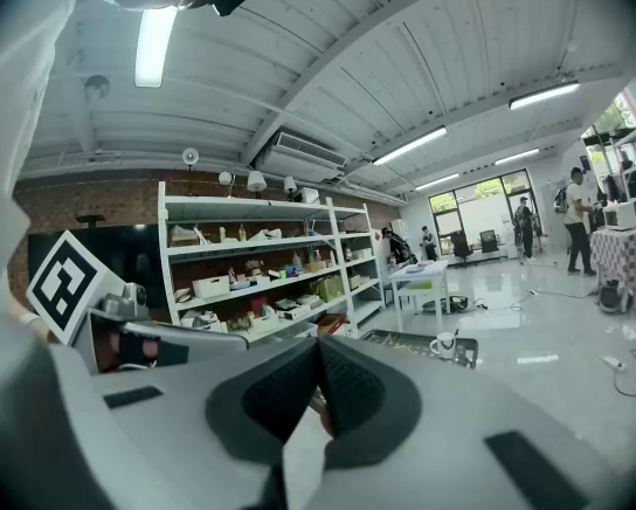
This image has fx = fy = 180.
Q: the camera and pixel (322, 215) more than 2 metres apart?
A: Yes
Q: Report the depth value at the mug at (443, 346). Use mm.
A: 580 millimetres
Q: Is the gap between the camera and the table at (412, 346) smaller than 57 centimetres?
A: No
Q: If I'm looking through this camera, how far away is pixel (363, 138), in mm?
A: 2447 millimetres
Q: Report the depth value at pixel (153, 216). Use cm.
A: 143.5 centimetres
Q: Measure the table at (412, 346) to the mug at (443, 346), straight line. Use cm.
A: 21.3 centimetres
